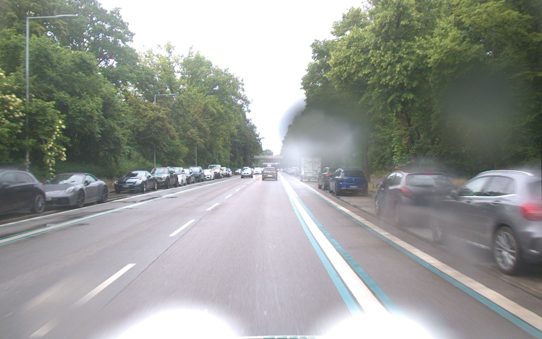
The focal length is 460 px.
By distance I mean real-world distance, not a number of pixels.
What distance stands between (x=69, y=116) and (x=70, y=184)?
7563mm

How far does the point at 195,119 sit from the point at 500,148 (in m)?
43.7

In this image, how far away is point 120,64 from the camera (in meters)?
55.3

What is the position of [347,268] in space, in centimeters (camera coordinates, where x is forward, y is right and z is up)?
(686, 108, -146)

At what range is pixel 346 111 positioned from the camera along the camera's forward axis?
140 feet

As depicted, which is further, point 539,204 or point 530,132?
point 530,132

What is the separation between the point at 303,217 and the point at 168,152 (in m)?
38.7

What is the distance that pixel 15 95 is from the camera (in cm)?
2016

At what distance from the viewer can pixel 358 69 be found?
24.1 meters

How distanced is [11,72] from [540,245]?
25.7 meters

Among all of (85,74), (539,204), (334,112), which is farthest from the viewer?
(334,112)

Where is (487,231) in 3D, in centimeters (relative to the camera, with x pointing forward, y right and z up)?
(755, 350, -102)

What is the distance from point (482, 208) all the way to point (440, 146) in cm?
2589

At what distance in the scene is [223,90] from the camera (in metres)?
74.9

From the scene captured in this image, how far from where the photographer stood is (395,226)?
11687 mm

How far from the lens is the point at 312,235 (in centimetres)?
1007

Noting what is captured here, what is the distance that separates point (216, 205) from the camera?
1740 centimetres

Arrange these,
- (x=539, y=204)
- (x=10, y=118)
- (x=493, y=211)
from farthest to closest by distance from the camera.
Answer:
1. (x=10, y=118)
2. (x=493, y=211)
3. (x=539, y=204)

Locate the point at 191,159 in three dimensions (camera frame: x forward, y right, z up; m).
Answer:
(73.42, -13.54, 1.15)

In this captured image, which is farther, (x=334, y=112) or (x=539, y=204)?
(x=334, y=112)

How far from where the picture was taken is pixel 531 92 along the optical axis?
20478mm

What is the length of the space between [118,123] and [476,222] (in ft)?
88.1

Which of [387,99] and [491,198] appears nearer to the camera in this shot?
[491,198]
